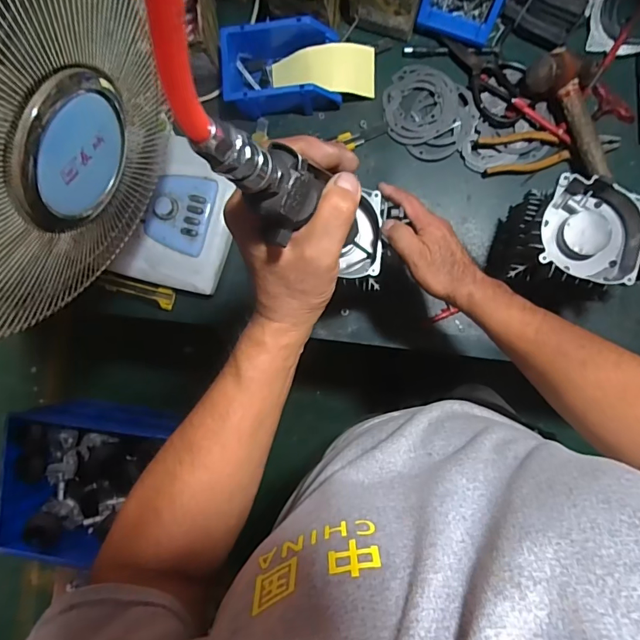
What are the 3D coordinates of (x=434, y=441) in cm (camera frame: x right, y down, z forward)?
(9.2, 9.8, 34.1)

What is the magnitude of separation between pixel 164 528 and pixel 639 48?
2.957 feet

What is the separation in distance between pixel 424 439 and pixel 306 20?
0.653 m

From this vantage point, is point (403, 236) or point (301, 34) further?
point (301, 34)

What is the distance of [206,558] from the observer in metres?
0.324

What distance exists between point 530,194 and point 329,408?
3.377 feet

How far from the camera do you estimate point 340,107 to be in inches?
28.42

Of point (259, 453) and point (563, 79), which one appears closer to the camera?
point (259, 453)

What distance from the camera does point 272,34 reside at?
686mm

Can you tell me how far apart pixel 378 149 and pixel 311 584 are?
66.1 cm

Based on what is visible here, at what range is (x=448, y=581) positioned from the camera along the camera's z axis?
0.195 metres

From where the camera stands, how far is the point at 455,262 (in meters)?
0.461

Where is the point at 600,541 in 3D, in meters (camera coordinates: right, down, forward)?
(0.124, 0.098, 0.187)

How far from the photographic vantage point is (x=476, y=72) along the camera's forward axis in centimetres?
67.8

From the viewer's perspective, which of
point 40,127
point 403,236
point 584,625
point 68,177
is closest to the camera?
point 584,625

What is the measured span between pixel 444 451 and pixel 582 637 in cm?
17.8

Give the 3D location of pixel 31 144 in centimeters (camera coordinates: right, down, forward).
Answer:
(-20.6, -12.5, 30.9)

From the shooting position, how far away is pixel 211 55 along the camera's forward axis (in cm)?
70.3

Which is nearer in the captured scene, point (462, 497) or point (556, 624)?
point (556, 624)

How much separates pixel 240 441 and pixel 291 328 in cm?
9.1

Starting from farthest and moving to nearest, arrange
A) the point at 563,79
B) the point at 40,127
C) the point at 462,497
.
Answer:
the point at 563,79 → the point at 40,127 → the point at 462,497

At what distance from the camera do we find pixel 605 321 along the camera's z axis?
670 millimetres

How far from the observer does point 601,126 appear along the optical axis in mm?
691
